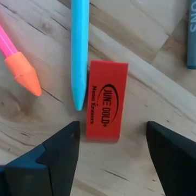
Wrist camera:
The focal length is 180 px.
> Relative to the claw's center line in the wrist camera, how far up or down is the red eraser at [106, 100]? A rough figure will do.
Move 2 cm up.
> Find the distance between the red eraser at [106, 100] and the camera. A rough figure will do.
That's 10 cm.
